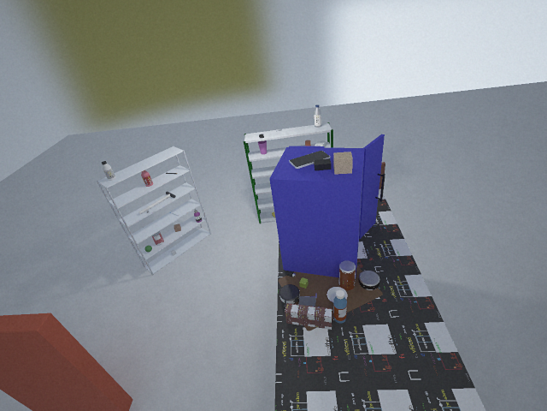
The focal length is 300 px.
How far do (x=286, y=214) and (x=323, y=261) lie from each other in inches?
11.22

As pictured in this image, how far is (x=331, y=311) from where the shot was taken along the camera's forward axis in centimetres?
111.1

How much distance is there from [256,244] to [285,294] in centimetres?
142.4

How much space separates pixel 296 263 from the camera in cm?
134.8

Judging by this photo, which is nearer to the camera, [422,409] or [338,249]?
[422,409]

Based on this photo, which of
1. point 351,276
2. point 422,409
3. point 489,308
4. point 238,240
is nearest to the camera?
point 422,409

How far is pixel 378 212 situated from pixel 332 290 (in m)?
0.606

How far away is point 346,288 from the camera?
1.255 metres

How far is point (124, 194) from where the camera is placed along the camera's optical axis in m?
2.240

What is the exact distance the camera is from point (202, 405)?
1.660 m

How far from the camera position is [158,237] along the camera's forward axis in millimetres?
2490

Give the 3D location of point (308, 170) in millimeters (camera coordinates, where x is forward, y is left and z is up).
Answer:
(1121, -134, 131)

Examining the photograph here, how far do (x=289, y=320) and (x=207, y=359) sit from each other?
3.269 feet

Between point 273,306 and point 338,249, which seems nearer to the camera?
point 338,249

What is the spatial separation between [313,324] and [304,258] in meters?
0.283

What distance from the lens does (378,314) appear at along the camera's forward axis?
45.75 inches

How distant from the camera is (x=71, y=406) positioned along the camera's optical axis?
63.16 inches

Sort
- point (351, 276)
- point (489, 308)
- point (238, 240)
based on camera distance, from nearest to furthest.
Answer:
point (351, 276) → point (489, 308) → point (238, 240)

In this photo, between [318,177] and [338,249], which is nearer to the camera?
[318,177]

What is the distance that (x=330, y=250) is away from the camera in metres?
1.241

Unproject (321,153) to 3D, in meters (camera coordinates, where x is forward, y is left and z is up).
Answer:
(1.202, -0.196, 0.210)

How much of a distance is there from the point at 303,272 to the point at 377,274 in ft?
1.055

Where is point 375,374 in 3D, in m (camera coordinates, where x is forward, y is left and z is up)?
(0.990, -0.341, -0.563)
